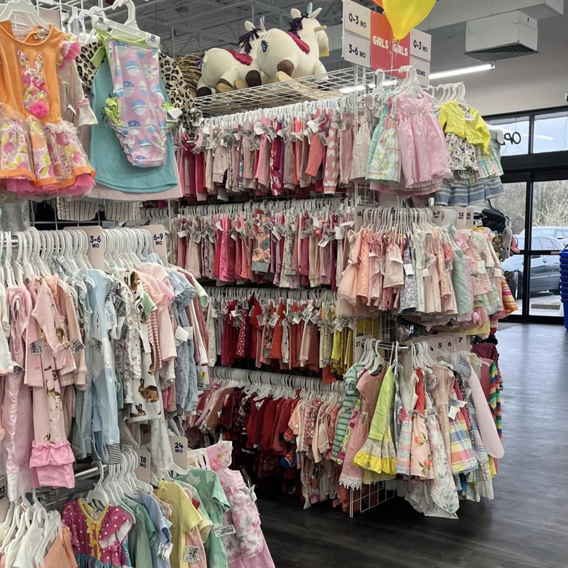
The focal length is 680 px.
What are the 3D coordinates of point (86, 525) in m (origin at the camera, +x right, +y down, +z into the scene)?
(-0.64, 0.79, 2.22)

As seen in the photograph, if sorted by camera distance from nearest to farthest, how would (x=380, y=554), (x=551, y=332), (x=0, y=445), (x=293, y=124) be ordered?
(x=0, y=445) → (x=380, y=554) → (x=293, y=124) → (x=551, y=332)

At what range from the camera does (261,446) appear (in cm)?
435

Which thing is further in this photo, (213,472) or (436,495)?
(436,495)

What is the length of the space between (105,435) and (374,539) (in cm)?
212

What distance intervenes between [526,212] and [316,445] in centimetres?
899

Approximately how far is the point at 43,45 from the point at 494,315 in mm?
3256

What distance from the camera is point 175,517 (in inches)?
94.0

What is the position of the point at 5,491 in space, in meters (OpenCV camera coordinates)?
(-0.89, 0.66, 2.17)

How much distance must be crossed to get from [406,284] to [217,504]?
1678 millimetres

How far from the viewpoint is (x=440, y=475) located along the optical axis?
12.1 ft

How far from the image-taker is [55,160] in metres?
2.11

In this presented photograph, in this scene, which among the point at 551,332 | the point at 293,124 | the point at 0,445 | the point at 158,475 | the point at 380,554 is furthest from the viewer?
the point at 551,332

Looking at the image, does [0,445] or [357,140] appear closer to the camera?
[0,445]

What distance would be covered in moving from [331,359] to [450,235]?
101cm

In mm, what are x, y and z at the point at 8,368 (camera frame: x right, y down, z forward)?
(-796, 243, 1961)

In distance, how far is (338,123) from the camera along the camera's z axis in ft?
13.2

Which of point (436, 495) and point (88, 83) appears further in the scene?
point (436, 495)

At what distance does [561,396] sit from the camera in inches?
261

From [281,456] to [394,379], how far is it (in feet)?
3.38

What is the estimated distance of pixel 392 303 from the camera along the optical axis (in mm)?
3780

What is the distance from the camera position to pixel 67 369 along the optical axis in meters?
2.06

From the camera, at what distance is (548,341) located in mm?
9829
